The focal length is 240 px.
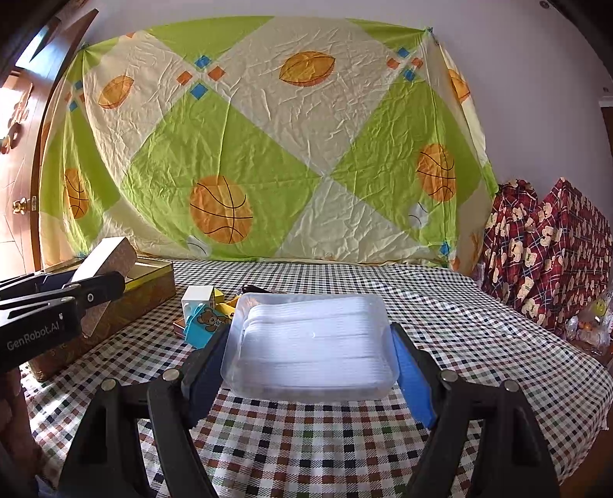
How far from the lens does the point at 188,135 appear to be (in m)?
0.470

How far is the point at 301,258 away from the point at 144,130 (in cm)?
53.5

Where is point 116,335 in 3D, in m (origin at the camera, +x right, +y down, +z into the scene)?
(-0.221, 0.096, 0.197)

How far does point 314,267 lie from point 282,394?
455mm

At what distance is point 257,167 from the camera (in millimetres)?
506

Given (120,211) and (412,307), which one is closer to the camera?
(412,307)

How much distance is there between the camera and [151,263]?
13.90 inches

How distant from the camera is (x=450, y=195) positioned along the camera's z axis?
21.40 inches

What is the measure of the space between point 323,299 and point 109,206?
685 millimetres

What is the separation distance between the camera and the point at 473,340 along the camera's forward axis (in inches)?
9.12

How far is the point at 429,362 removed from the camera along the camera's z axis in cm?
7.3

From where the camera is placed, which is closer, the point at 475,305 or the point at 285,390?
the point at 285,390

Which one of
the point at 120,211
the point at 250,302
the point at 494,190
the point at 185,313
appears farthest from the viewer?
the point at 494,190

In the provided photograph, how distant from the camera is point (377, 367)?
8.9 cm

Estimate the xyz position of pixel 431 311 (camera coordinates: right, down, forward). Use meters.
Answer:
(0.194, 0.095, 0.324)

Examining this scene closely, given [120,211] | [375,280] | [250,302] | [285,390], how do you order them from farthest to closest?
[120,211] → [375,280] → [250,302] → [285,390]

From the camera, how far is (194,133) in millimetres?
471

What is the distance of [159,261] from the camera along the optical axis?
353 mm

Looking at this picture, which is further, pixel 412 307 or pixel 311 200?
pixel 311 200

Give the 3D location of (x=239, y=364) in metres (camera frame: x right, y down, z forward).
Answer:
(-0.030, 0.051, 0.094)

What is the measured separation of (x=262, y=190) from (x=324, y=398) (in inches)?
19.04

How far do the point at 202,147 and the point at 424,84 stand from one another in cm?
62.1

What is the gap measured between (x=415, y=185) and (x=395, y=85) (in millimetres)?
285
